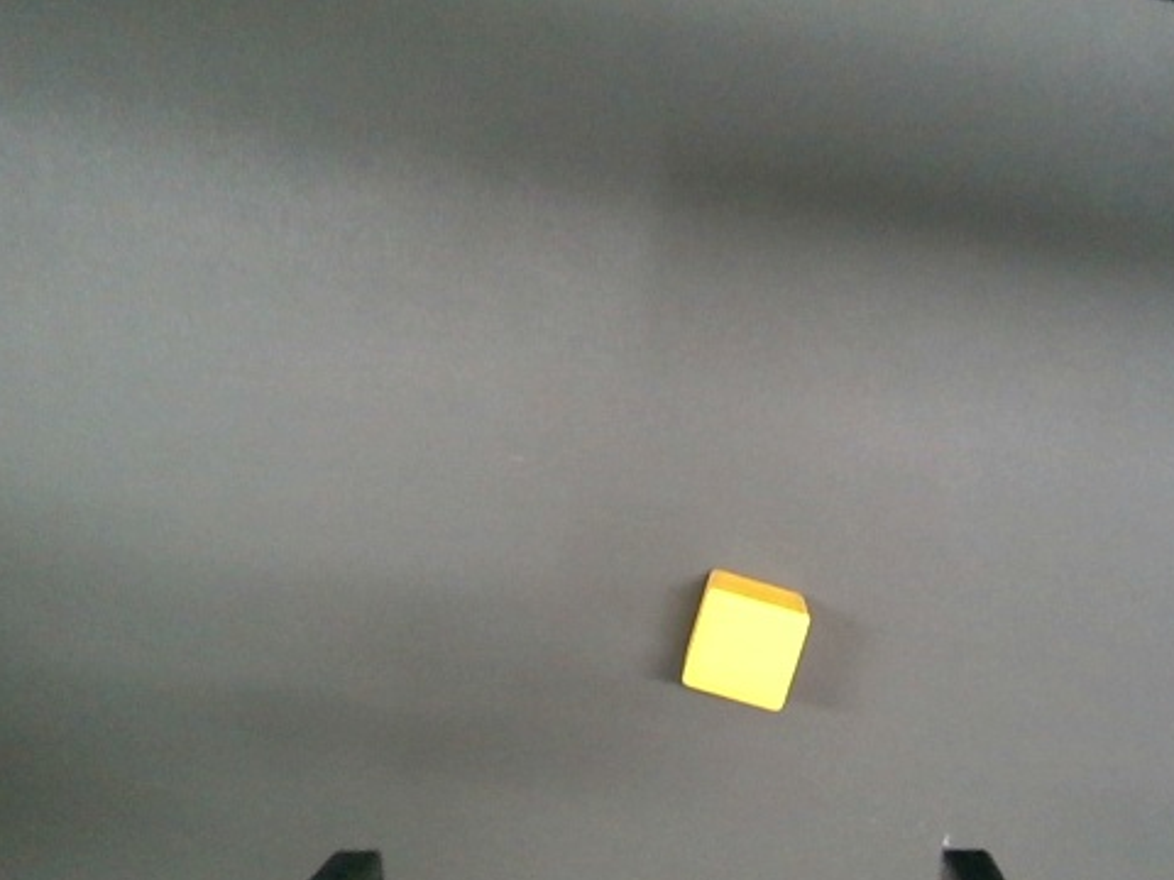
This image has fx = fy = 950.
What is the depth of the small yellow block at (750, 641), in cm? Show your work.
Physical size ≈ 5.1 cm
Opposite edges: (694, 625), (798, 655)
Apparent size = √((798 − 694)² + (655 − 625)²) = 108 px
Distance from the camera = focal length × physical size ÷ apparent size = 950 × 5.1 ÷ 108 = 44.9 cm
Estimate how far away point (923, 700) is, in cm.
50.6
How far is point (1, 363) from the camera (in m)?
0.49
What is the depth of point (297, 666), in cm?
50.9
